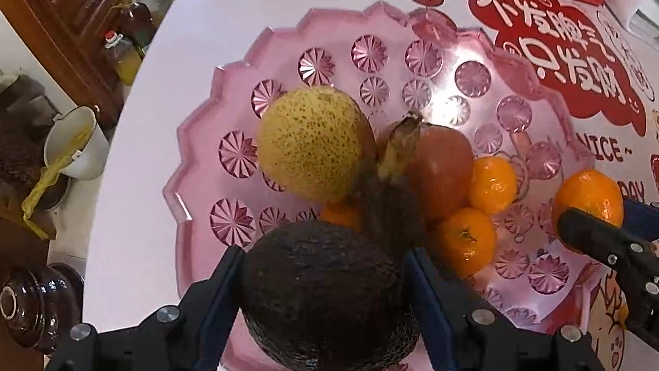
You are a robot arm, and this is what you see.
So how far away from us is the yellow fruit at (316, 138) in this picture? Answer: ~0.146 meters
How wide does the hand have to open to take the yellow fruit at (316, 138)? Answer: ~0.056 meters
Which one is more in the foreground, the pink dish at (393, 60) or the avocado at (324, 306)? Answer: The avocado
